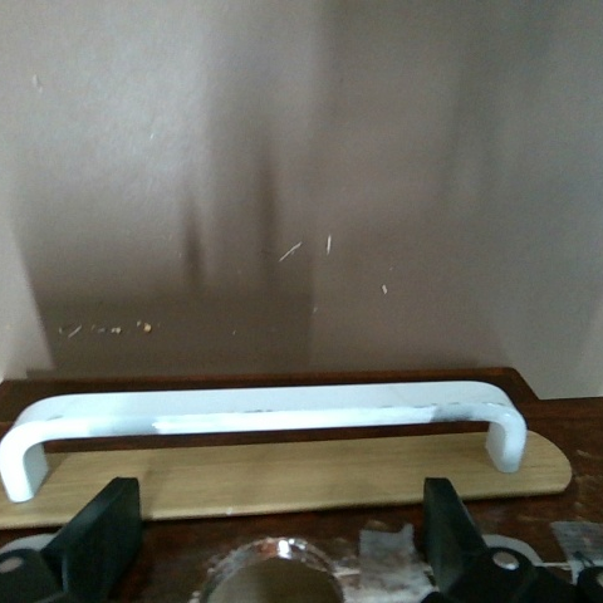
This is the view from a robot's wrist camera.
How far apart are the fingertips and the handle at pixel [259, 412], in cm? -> 2.8cm
